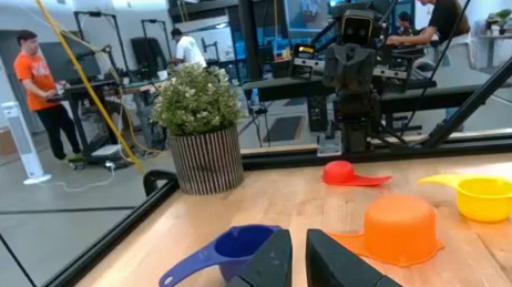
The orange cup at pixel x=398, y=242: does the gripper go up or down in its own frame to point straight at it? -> Shift down.
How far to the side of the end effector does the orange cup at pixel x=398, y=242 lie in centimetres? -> Should be 12.9 centimetres to the right.
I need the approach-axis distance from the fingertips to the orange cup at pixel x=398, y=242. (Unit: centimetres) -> 25.1 centimetres in the pointing direction.
